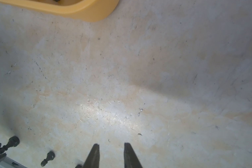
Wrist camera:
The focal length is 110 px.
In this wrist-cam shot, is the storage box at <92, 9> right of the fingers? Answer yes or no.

No

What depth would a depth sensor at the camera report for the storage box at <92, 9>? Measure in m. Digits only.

0.10

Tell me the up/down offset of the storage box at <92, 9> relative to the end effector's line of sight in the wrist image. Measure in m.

up by 0.10

